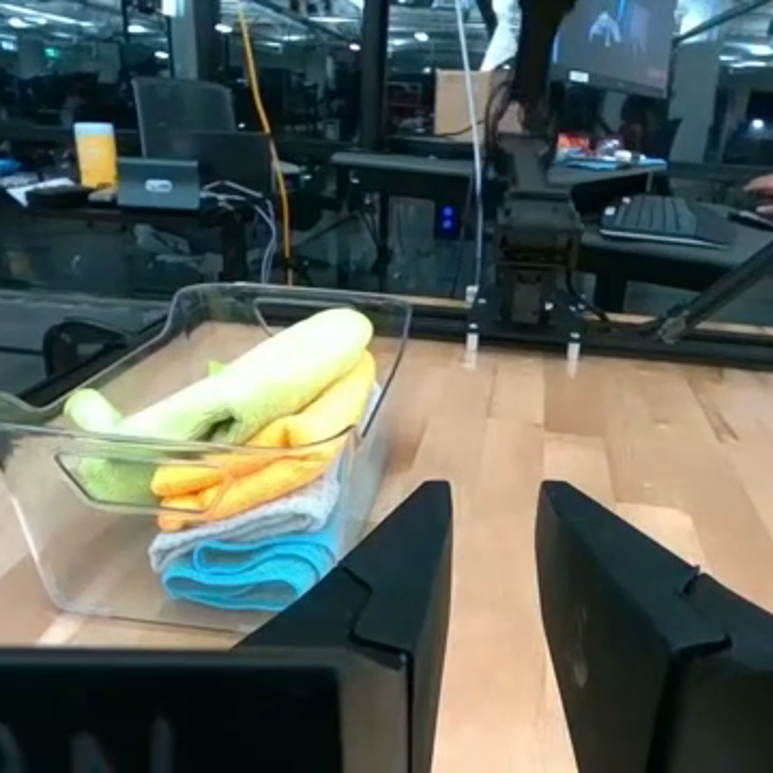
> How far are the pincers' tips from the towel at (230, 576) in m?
The gap is 0.266 m.
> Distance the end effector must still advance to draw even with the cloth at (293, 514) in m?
Close to 0.200 m.
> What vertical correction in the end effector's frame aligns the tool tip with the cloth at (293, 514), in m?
It's 0.115 m down in the gripper's frame.
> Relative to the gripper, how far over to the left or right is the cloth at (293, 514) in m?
Around 0.080 m to the left.
